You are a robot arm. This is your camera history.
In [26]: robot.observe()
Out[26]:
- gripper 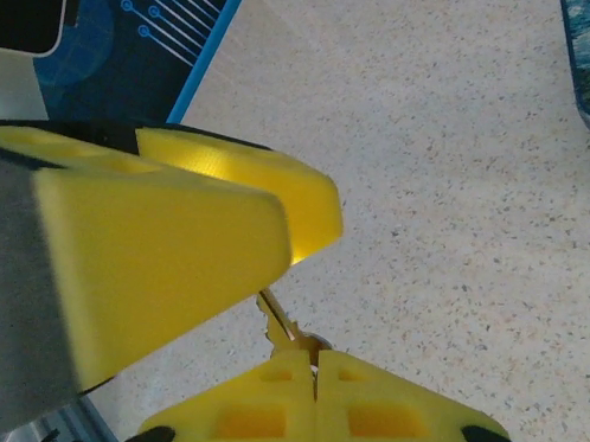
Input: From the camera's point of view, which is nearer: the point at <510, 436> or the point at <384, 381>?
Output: The point at <384, 381> sits closer.
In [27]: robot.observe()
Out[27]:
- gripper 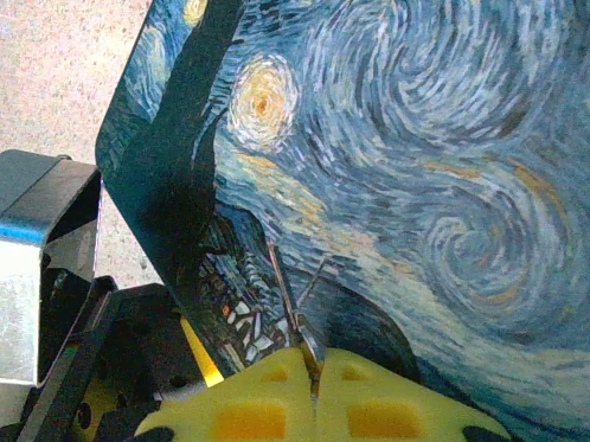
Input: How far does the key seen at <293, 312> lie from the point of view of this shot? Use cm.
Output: About 10.5 centimetres from the camera.
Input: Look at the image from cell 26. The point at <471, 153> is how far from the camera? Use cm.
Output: Roughly 33.0 centimetres.
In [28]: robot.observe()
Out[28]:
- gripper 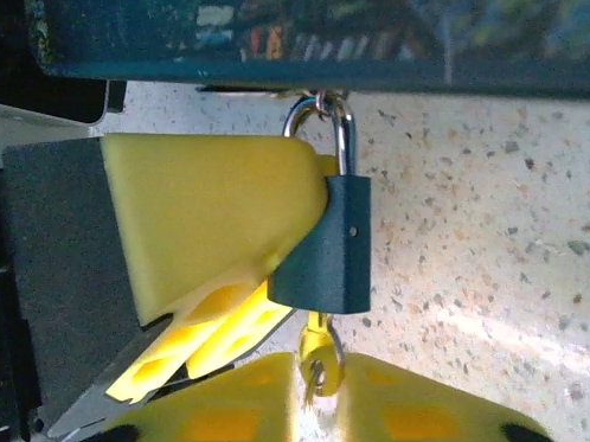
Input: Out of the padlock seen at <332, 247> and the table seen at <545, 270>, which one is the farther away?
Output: The table is the more distant one.
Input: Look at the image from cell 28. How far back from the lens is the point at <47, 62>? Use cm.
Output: Somewhere near 9.7 centimetres.
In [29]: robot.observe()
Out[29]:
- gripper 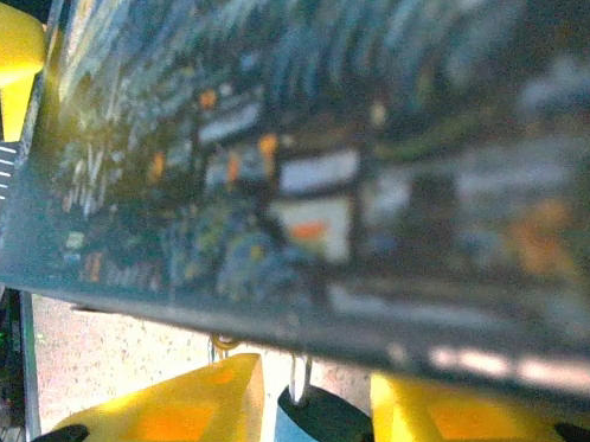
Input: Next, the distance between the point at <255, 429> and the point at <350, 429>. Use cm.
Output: Roughly 2.9 centimetres.
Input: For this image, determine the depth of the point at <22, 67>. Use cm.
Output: The point at <22, 67> sits about 13.0 centimetres away.
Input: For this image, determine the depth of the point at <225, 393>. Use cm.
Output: The point at <225, 393> sits about 7.5 centimetres away.
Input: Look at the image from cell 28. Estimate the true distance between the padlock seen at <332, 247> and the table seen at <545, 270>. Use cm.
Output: Around 5.6 centimetres, point to point.
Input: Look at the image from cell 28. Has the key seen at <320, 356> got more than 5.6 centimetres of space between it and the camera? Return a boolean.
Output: true
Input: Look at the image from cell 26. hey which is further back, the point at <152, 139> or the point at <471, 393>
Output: The farther one is the point at <471, 393>.
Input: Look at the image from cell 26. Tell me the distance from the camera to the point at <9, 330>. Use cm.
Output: Its depth is about 7.5 centimetres.
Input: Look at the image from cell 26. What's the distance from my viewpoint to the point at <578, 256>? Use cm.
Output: I'd say 25.5 centimetres.
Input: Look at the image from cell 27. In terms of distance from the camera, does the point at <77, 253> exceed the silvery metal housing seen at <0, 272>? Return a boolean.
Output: true
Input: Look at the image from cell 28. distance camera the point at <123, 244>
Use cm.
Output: Somewhere near 7.9 centimetres.
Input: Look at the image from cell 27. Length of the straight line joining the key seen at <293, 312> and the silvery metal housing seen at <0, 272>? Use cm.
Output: roughly 6.2 centimetres
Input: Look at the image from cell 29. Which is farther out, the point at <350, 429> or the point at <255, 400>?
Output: The point at <350, 429>, I'd say.
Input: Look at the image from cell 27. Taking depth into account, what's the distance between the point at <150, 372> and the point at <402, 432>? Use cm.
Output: About 11.2 centimetres.
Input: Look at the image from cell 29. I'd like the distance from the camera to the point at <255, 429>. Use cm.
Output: The camera is 8.6 centimetres from the point at <255, 429>.
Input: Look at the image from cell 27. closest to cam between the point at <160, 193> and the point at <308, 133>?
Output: The point at <308, 133> sits closer.
